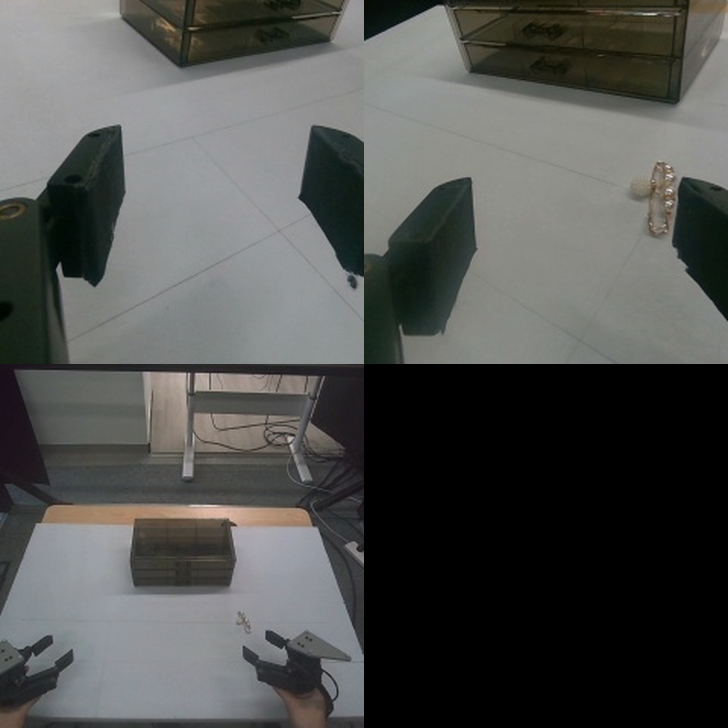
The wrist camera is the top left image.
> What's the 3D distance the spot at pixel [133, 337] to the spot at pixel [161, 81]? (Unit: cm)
It's about 21.5cm.
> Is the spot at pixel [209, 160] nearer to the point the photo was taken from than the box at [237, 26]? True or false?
true
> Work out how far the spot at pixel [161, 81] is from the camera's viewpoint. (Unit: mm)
Looks like 286mm.
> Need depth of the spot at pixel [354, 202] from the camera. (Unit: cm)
8.4cm.
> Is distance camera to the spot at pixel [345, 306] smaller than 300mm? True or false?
true
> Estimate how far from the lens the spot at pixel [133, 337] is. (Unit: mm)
Depth: 133mm.
